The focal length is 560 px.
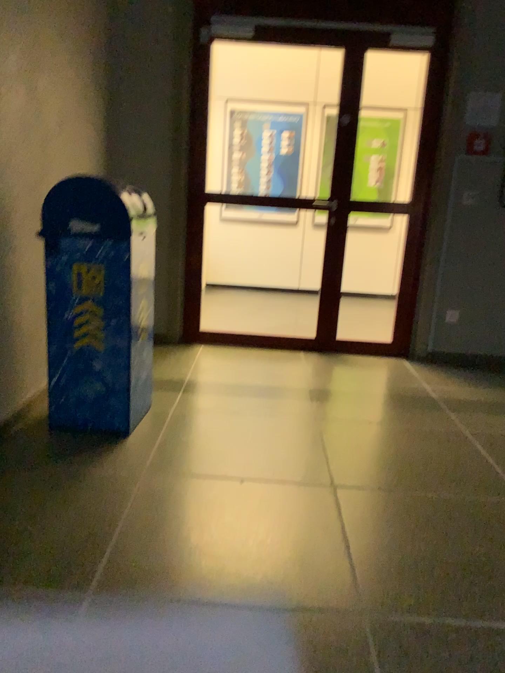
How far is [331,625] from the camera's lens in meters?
1.43

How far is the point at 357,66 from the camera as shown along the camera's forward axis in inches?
147

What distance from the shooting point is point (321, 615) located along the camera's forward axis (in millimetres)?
1459

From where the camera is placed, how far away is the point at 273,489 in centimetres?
210

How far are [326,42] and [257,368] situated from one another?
2.18 meters

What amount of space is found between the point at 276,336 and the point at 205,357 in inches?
25.3

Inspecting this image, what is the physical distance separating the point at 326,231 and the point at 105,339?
82.9 inches

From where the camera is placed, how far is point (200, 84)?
147 inches

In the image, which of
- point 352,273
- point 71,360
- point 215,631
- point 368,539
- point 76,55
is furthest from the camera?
point 352,273

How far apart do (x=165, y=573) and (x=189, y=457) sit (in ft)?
2.49

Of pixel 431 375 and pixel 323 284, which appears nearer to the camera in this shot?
pixel 431 375

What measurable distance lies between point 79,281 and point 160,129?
1882 mm

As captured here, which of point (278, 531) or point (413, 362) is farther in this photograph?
point (413, 362)

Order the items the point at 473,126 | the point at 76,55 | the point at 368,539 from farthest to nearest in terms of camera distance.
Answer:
the point at 473,126, the point at 76,55, the point at 368,539

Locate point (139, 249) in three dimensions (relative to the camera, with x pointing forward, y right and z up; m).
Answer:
(2.44, -0.49, 0.35)

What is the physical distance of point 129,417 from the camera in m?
2.54

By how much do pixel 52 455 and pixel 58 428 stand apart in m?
0.21

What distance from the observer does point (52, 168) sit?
9.09ft

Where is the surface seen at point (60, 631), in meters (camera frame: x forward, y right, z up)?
(1.35, -0.46, -0.73)

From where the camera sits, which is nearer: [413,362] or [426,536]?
[426,536]

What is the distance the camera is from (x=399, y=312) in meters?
4.05

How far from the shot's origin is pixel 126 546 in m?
1.69

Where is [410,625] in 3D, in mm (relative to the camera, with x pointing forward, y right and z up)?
(1438, 410, -765)
